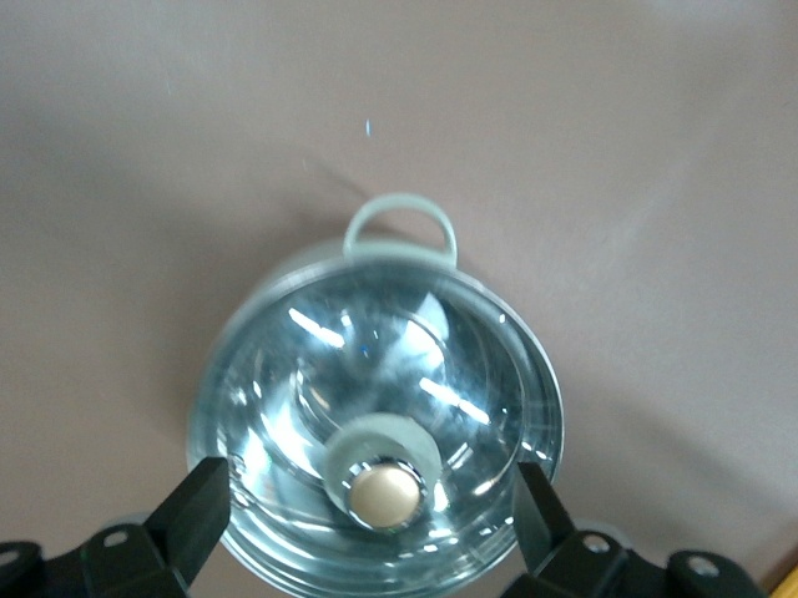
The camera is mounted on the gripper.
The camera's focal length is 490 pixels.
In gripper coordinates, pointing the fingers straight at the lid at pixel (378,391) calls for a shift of 0.01 m to the left and 0.04 m down.
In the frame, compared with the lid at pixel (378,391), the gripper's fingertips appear lower.
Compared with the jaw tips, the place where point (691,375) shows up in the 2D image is higher.
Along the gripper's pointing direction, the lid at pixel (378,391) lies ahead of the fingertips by 0.26 m.
